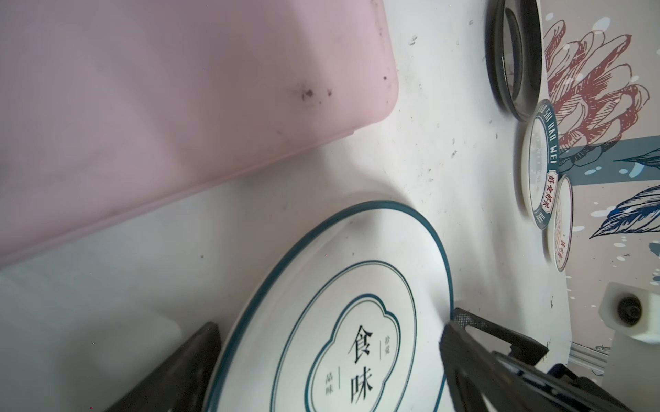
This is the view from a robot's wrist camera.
Please report the distance between the lens and pixel (x=435, y=364). Measure in cm.
Answer:
19.3 cm
At what distance from the camera does pixel (x=305, y=137) appear? Measure in cm.
Answer:
8.6 cm
Is pixel (x=486, y=62) located more distant from the camera compared to pixel (x=557, y=302)?
Answer:
No
How far away does pixel (x=218, y=111) sit from the point where this was shot? Measure in cm.
Answer:
6.8 cm
Let me know the depth of pixel (x=370, y=367). Measure in cm.
Answer:
14.8 cm
Judging from the image, how far is pixel (x=557, y=302) from pixel (x=168, y=369)? Measure in cm.
Answer:
78.5 cm
Is pixel (x=168, y=369) out past 3 cm from the camera?
Answer:
Yes
Measure pixel (x=435, y=364) to pixel (x=305, y=137), straight line. Measure in cm.
Answer:
20.8 cm
